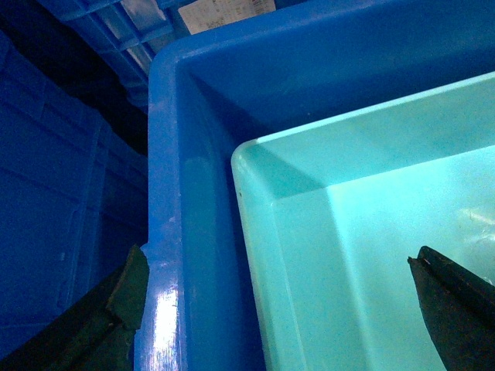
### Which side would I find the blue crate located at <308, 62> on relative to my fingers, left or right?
right

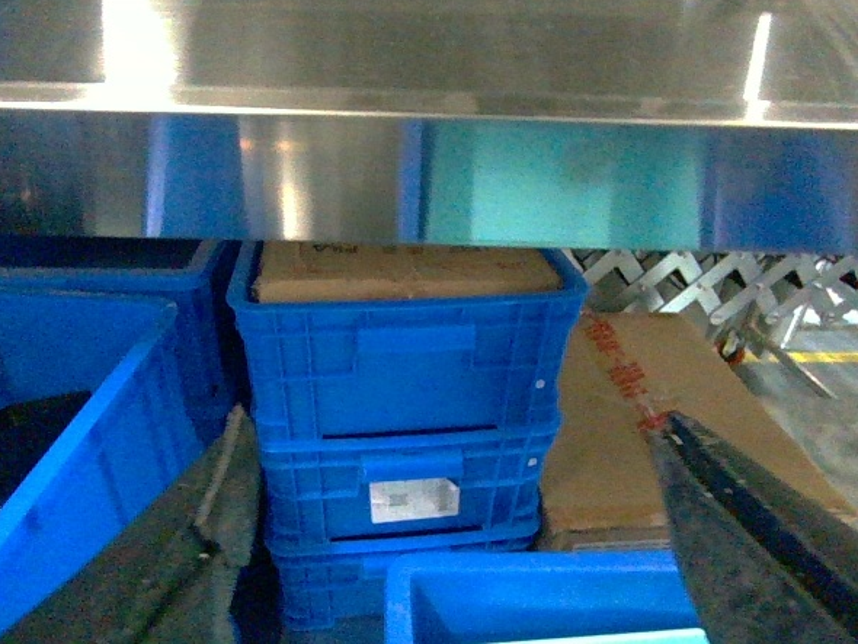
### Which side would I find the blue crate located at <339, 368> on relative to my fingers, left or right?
left

